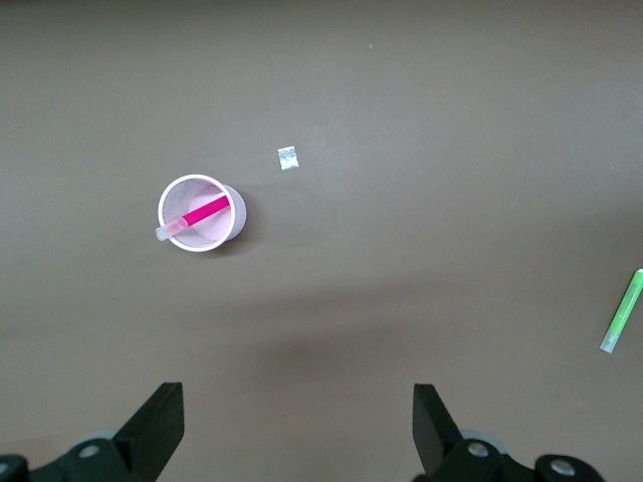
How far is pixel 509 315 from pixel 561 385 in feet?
0.445

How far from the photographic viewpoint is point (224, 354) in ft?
1.847

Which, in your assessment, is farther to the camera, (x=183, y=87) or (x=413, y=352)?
(x=413, y=352)

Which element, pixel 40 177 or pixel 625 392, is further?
pixel 625 392

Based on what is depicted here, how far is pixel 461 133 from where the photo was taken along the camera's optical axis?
0.541 meters

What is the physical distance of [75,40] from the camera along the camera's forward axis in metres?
0.519

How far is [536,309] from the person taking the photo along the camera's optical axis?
0.567 meters

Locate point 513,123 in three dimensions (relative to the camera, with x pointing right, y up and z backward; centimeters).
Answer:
(26.5, 17.1, -54.1)

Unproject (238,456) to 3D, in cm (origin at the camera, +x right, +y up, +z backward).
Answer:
(-12.9, -31.5, -57.8)

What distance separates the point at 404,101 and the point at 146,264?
1.401 ft

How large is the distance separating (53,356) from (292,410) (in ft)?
1.164

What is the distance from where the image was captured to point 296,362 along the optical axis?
1.857 feet

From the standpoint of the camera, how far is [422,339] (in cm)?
56.7

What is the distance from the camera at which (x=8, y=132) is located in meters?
0.528

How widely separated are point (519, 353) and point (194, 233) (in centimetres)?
50.0

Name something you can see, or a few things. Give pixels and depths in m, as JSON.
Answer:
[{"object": "small scrap", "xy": [288, 157], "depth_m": 0.539}, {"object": "green marker", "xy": [623, 312], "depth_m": 0.565}]

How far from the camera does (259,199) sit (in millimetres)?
544

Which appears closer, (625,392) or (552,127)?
(552,127)
